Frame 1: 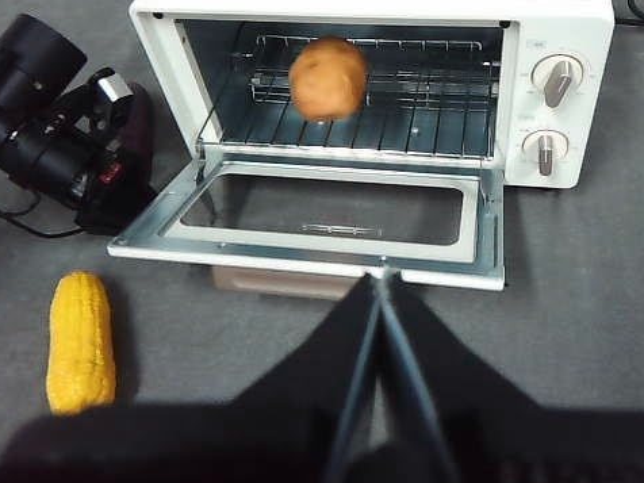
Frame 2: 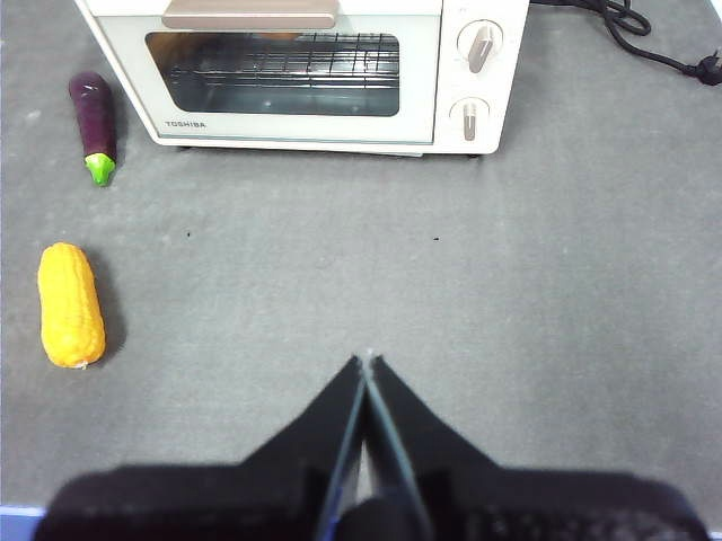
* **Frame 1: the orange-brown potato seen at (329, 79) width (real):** 0.067 metres
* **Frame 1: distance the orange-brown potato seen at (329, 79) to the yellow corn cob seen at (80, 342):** 0.274 metres
